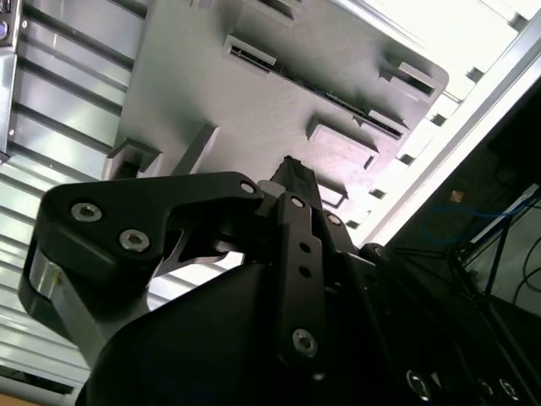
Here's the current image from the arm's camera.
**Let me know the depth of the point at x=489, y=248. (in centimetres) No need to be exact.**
Approx. 119 centimetres

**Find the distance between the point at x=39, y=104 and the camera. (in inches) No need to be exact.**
Approx. 11 inches

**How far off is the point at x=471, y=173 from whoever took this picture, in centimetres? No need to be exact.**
Approx. 117 centimetres

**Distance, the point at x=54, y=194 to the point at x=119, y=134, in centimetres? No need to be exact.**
Approx. 23 centimetres

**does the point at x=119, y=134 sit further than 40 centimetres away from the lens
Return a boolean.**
False

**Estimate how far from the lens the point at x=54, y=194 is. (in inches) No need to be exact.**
Approx. 3 inches

